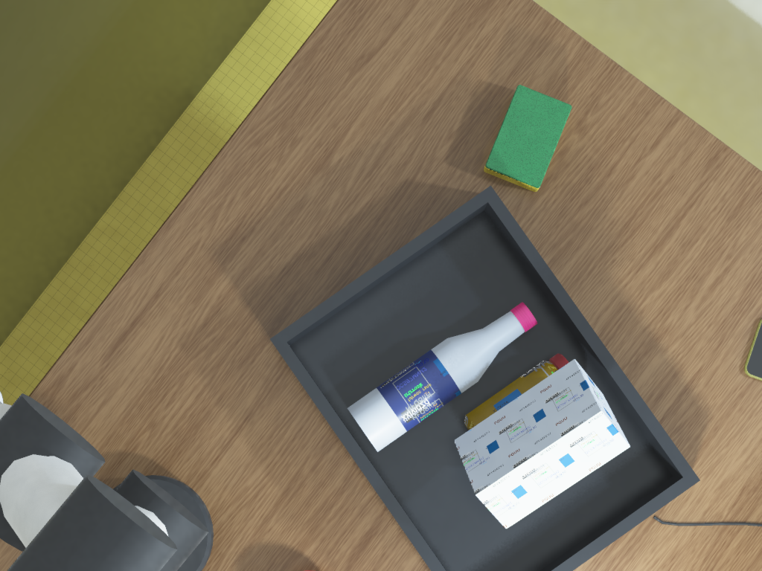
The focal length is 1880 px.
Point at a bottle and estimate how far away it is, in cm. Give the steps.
Position in the image: (435, 378)
Edges: (362, 430), (530, 312)
Size in the image = sqrt((530 - 362)**2 + (430 - 312)**2) = 205 px
Physical size ~ 23.1 cm
Depth = focal length * physical size / size in the image = 1880 * 23.1 / 205 = 211.8 cm
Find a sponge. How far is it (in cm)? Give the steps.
Position in the image: (527, 138)
Edges: (510, 181), (545, 95)
Size in the image = sqrt((545 - 510)**2 + (181 - 95)**2) = 93 px
Physical size ~ 10.7 cm
Depth = focal length * physical size / size in the image = 1880 * 10.7 / 93 = 216.3 cm
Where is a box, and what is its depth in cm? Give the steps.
Position in the image: (540, 444)
Edges: (473, 488), (606, 400)
Size in the image = sqrt((606 - 473)**2 + (488 - 400)**2) = 159 px
Physical size ~ 17.1 cm
Depth = focal length * physical size / size in the image = 1880 * 17.1 / 159 = 202.2 cm
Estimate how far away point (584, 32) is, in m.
2.87
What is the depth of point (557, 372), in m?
2.04
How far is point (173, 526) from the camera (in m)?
1.94
